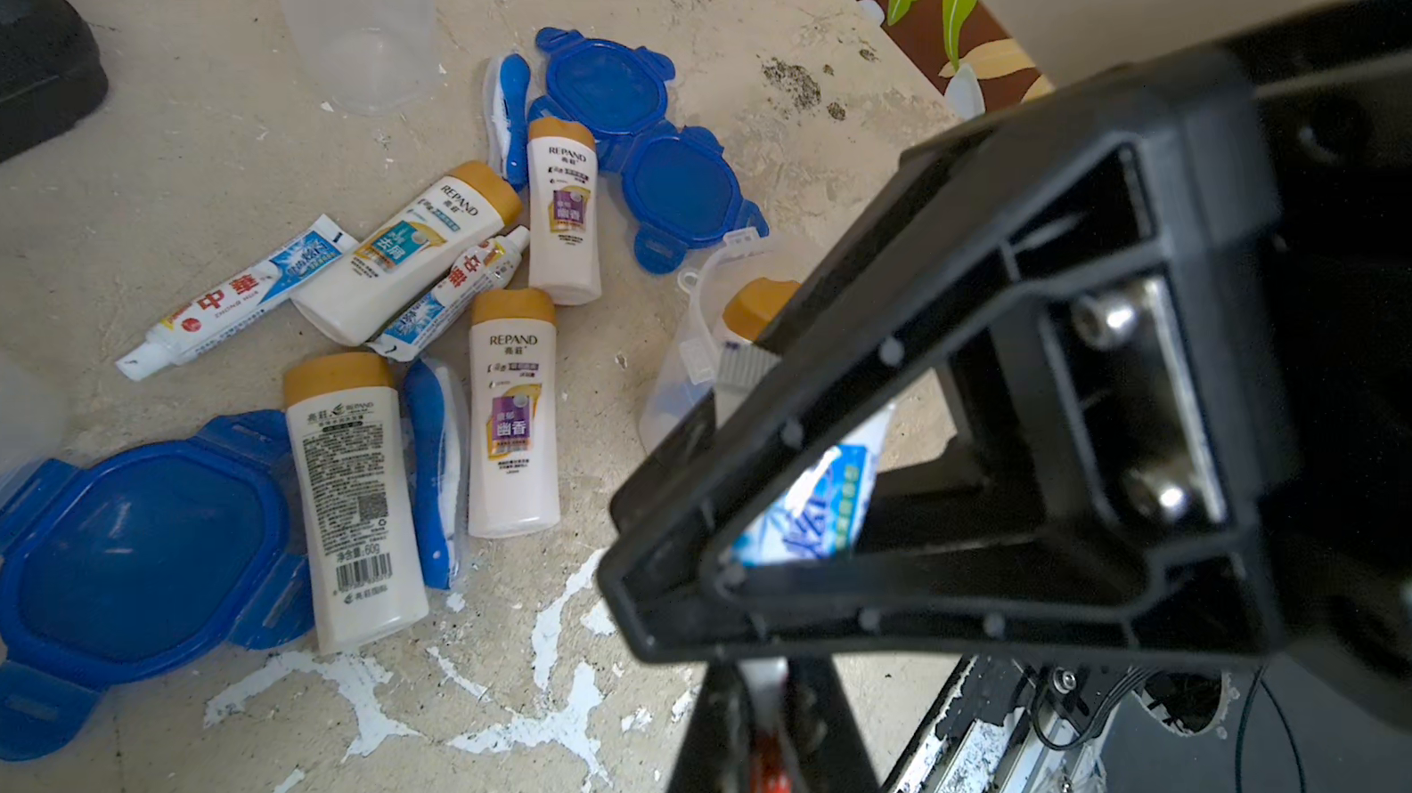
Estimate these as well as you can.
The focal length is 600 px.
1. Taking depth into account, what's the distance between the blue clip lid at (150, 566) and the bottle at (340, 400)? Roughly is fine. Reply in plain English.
It comes to 0.08 meters.
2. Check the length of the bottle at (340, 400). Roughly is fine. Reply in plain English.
About 0.12 meters, I think.
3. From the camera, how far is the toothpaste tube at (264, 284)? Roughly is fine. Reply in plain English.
0.29 meters, roughly.
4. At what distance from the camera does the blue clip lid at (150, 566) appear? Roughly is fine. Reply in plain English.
Roughly 0.23 meters from the viewpoint.
